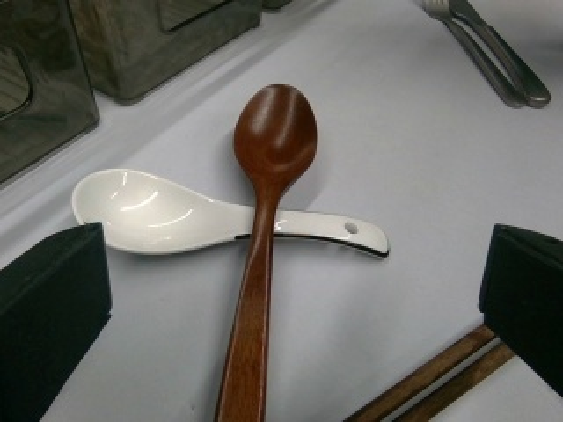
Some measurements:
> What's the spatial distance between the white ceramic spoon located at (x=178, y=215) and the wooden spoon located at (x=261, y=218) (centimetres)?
3.7 cm.
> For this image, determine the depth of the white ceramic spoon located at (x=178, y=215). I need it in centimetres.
16.3 cm.
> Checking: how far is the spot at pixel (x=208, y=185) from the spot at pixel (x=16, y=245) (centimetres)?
8.8 cm.
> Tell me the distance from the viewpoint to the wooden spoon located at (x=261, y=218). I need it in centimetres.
15.7 cm.
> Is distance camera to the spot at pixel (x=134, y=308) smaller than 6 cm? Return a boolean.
False
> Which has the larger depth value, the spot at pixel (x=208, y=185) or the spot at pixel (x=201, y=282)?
The spot at pixel (x=208, y=185).
